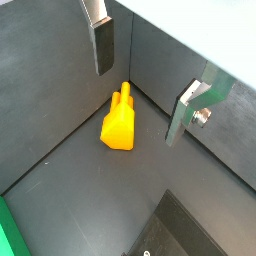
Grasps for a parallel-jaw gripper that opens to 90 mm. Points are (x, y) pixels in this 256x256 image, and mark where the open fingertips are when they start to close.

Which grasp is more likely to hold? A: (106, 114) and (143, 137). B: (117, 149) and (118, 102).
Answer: B

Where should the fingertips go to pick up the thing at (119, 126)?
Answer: [[130, 152], [133, 103]]

